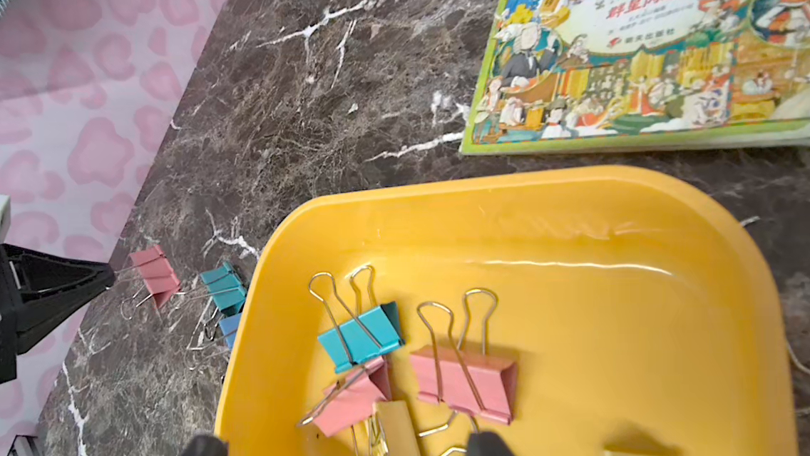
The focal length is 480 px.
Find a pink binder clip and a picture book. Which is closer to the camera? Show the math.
Pink binder clip: pixel (344, 409), depth ≈ 27.0 cm
Picture book: pixel (706, 13), depth ≈ 23.3 cm
Depths: 23.3 < 27.0
Closer: picture book
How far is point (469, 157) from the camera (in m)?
0.31
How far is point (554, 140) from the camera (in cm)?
26.5
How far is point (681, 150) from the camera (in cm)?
22.6
